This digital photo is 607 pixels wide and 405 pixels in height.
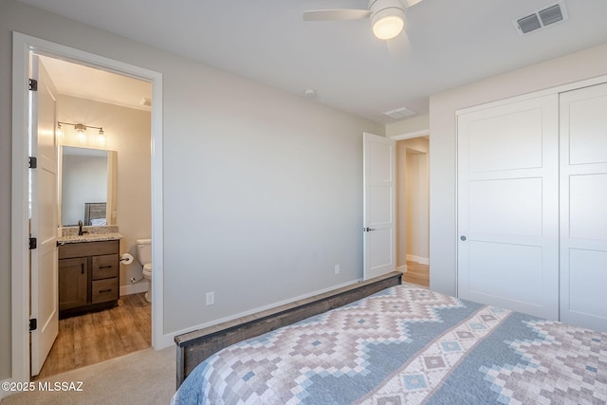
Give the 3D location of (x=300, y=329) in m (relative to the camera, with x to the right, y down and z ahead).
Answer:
(-0.02, 0.61, 1.34)

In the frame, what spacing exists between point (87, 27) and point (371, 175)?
325cm

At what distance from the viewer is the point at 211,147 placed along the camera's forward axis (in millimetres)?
2566

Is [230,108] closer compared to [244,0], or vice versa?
[244,0]

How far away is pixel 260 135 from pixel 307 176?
787mm

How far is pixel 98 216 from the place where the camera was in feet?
11.5

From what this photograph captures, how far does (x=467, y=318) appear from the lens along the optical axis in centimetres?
150

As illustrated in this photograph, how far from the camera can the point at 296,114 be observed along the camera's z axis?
3.26m

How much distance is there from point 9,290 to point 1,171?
734 millimetres

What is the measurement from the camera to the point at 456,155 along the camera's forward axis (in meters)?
3.00

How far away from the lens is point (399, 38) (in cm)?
209

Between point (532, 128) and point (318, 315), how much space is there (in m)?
2.61

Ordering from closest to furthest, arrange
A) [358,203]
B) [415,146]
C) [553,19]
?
[553,19]
[358,203]
[415,146]

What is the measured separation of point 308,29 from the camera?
2.02 m

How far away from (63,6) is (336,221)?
315 cm

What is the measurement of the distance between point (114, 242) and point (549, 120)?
4.60 metres

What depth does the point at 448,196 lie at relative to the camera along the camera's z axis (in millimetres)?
3068

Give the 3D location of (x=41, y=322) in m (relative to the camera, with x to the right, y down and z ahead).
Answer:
(-1.85, 0.84, 1.95)

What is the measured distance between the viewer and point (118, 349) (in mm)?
2271

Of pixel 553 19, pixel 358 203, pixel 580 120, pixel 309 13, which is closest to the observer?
pixel 309 13

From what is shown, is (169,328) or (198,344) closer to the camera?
(198,344)

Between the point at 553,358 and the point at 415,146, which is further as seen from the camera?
the point at 415,146

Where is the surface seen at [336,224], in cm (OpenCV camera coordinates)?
(44, 29, 369)
